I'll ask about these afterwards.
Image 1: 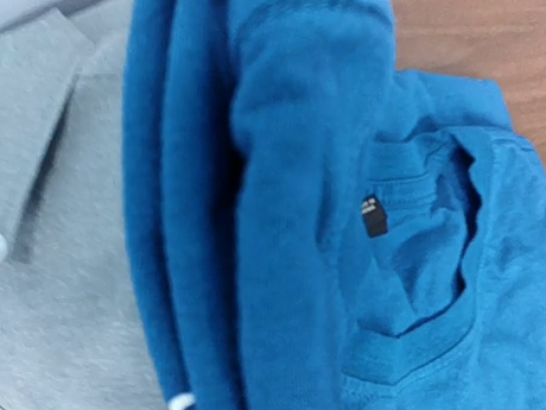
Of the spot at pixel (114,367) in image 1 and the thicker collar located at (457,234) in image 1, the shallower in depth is the spot at pixel (114,367) in image 1.
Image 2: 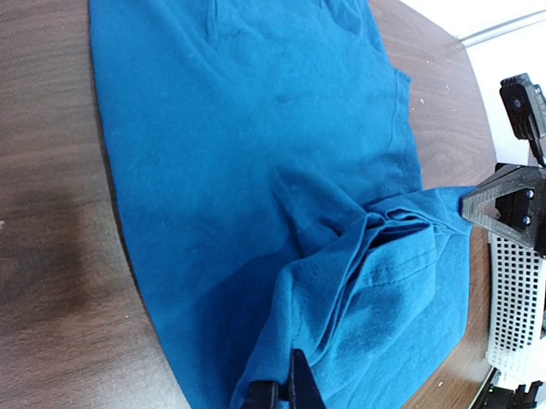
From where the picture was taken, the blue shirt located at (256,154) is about one hundred fifty-two millimetres away.
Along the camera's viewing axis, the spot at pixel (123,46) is one hundred fifteen millimetres out.
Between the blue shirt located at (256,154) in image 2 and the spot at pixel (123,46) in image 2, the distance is ninety-four millimetres.
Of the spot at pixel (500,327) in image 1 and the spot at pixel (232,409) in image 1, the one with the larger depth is the spot at pixel (500,327) in image 1.
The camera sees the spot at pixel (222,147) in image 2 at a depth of one hundred forty-one millimetres.
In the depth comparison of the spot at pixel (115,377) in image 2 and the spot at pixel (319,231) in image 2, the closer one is the spot at pixel (115,377) in image 2.
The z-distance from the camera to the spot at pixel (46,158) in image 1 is one hundred forty-five millimetres.
